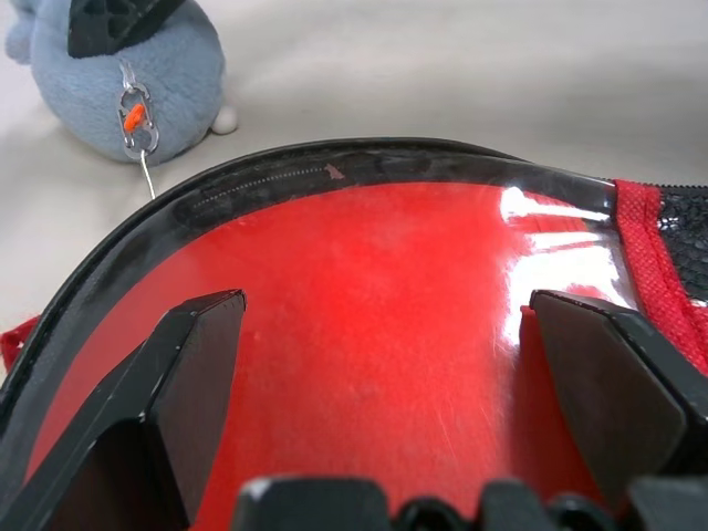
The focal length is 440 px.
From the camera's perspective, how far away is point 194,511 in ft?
0.222

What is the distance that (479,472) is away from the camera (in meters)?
0.088

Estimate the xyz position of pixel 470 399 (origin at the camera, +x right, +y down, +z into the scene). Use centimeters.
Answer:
(2.6, 3.0, 10.0)

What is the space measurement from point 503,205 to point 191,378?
0.104 m

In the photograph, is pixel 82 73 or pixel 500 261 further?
pixel 82 73

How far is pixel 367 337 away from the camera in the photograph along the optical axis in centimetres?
11.1

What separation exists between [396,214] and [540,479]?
3.32 inches

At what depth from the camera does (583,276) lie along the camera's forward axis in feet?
0.376

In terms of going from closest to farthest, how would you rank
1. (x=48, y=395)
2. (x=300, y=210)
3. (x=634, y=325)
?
(x=634, y=325)
(x=48, y=395)
(x=300, y=210)

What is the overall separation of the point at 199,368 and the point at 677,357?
0.076 meters

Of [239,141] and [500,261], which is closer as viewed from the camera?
[500,261]

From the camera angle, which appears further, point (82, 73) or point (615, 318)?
point (82, 73)

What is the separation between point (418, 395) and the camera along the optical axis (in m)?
0.103

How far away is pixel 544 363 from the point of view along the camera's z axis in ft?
0.341

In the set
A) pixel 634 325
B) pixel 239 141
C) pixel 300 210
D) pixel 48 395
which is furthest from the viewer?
pixel 239 141

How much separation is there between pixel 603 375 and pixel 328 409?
0.190 ft

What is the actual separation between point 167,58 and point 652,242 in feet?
0.636

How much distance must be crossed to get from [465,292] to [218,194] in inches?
3.40

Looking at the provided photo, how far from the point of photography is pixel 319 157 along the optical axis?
153 mm

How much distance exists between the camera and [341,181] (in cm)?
14.8

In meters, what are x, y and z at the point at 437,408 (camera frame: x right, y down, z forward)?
(0.019, 0.032, 0.100)

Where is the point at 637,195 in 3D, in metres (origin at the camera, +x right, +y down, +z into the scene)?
(0.084, -0.022, 0.129)

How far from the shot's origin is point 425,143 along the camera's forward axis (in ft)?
0.497
